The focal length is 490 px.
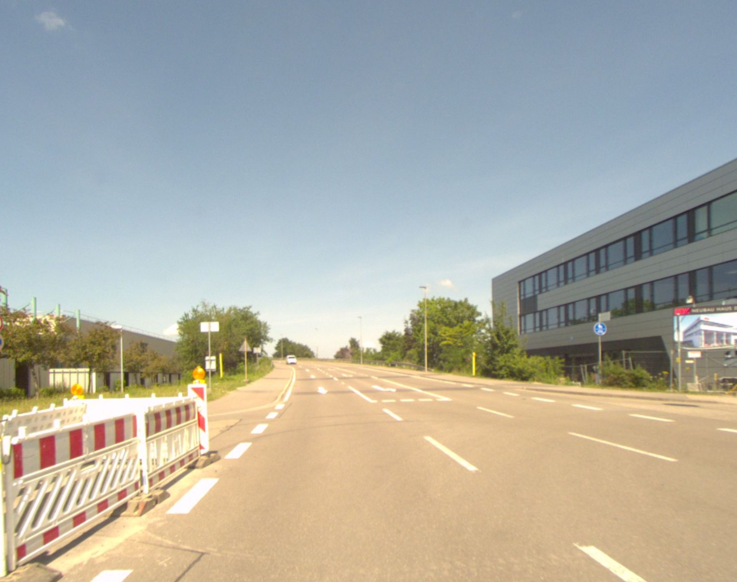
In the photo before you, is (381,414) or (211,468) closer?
(211,468)

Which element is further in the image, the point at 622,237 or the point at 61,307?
the point at 61,307

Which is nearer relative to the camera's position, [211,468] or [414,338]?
[211,468]

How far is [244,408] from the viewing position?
57.5ft

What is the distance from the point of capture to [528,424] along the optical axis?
41.5 ft

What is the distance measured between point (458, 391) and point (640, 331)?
943 inches

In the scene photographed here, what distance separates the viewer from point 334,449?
8966 millimetres

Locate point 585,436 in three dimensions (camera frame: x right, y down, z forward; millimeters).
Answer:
(4593, 3141, 10529)

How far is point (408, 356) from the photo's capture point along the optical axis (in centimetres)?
6384

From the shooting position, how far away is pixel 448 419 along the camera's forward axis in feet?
44.7

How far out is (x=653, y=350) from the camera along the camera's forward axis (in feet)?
131

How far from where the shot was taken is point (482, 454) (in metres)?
8.33

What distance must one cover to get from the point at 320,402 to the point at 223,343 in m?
24.9

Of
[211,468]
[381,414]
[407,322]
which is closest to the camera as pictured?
[211,468]

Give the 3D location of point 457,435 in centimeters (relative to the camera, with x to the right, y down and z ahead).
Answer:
(193, 321, 1067)

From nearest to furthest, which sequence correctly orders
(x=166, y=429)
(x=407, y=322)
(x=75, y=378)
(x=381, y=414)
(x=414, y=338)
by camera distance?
(x=166, y=429) → (x=381, y=414) → (x=75, y=378) → (x=414, y=338) → (x=407, y=322)

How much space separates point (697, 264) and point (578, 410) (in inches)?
1025

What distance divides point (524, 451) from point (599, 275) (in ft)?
141

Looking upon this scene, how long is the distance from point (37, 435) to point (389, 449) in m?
5.72

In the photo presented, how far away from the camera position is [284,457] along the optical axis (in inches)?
331

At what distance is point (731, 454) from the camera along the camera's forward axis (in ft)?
27.9

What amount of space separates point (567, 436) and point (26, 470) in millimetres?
9861

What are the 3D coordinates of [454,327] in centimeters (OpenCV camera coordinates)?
(805, 370, 4792)
